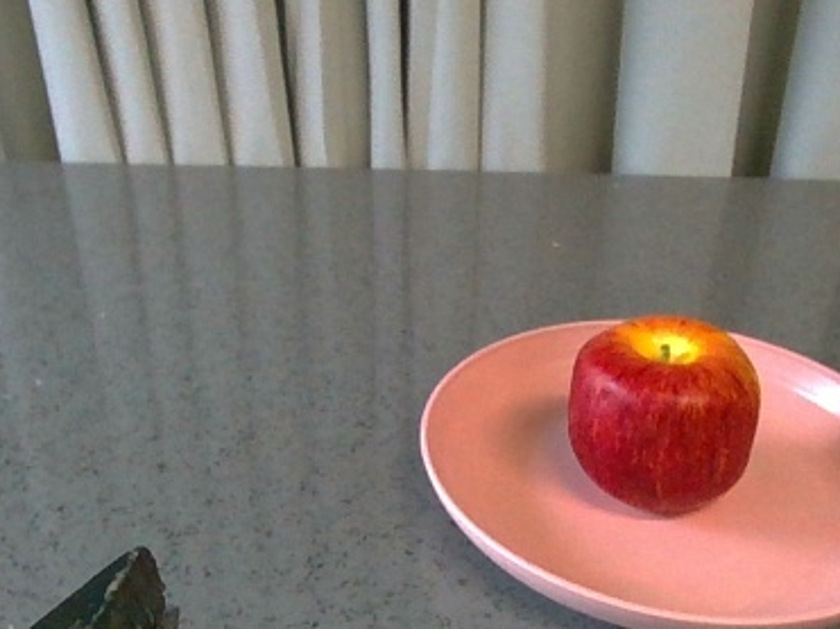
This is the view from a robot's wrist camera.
Seen from the wrist camera, if the gripper carried a box over to the apple, which way would the gripper move, left or right? -> Right
If a hook dragged the apple horizontally until it reached the nearer side edge of the picture, would it move left or right? -> Right
